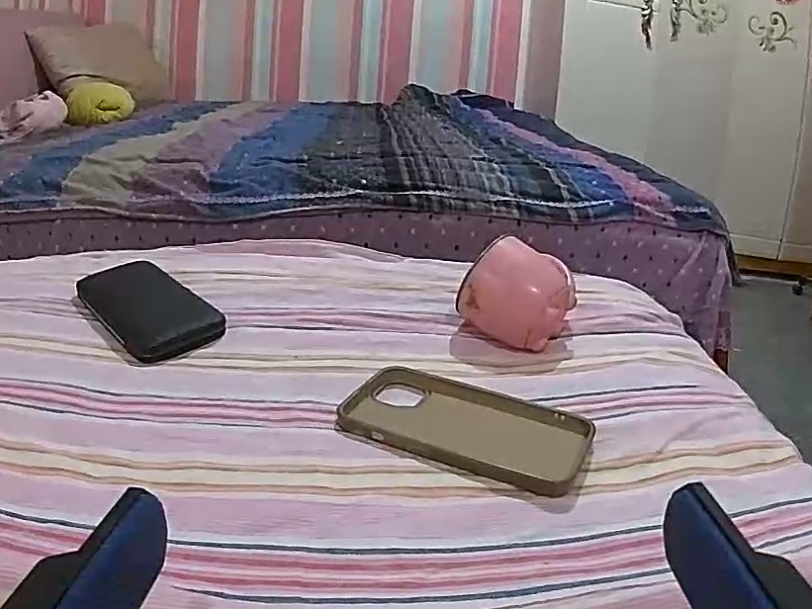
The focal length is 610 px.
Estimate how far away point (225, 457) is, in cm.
32.5
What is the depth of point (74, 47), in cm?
218.7
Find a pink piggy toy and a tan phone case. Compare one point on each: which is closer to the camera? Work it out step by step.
Pink piggy toy: pixel (518, 294), depth ≈ 45.3 cm
Tan phone case: pixel (523, 445), depth ≈ 35.2 cm
Depths: 35.2 < 45.3
Closer: tan phone case
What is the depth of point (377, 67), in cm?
276.1
